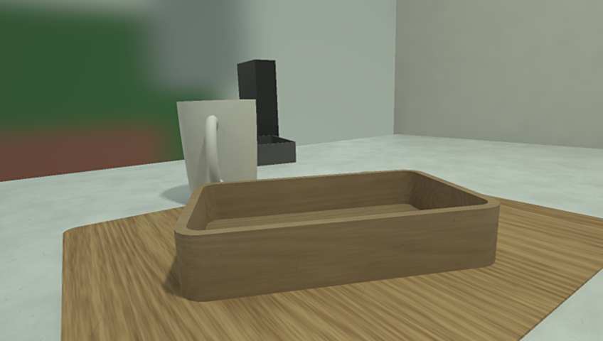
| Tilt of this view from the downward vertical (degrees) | 79 deg |
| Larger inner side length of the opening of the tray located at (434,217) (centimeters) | 19.2cm |
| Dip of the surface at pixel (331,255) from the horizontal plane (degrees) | 90 deg |
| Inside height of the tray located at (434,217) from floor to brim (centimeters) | 3.3cm |
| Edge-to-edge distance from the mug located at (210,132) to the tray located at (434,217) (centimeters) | 1.3cm |
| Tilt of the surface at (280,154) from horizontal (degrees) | 90 deg |
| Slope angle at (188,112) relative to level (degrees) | 89 deg |
